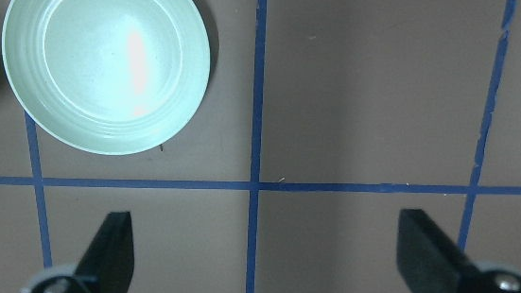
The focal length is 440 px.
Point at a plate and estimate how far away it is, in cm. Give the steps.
Position in the image: (106, 54)
Endpoints: (2, 51), (208, 51)
Size in pixels = 208 - 2 = 206 px
Physical size ≈ 19.3 cm
Depth = focal length · physical size / size in pixels = 440 · 19.3 / 206 = 41.2 cm
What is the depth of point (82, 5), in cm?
41.9
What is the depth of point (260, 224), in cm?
49.7
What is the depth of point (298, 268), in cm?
51.5
